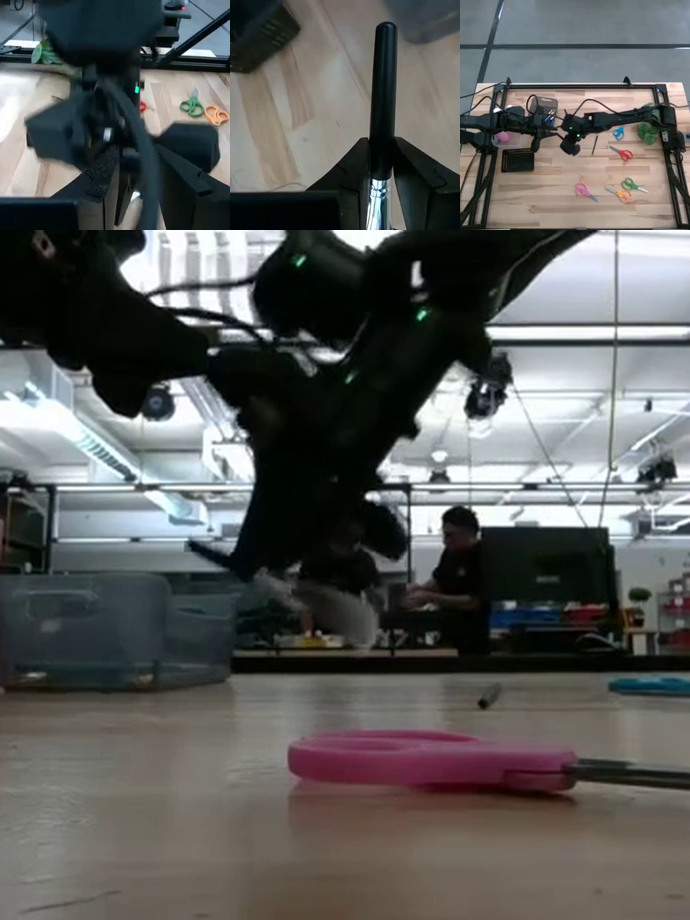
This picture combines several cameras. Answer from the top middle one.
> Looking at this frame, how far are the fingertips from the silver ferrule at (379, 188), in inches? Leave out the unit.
0.8
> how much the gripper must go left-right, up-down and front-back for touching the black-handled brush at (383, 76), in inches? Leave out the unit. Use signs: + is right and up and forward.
[-0.1, 1.5, 0.0]
